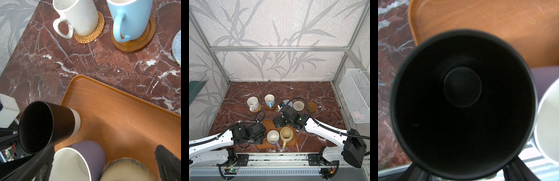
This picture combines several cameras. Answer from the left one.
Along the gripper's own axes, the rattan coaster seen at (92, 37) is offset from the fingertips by 2.8cm left, 8.4cm up and 28.2cm forward.
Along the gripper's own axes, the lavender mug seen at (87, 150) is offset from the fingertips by 2.6cm left, 8.5cm down and 5.8cm forward.
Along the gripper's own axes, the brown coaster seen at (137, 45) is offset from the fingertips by 8.7cm right, 6.9cm up and 20.5cm forward.
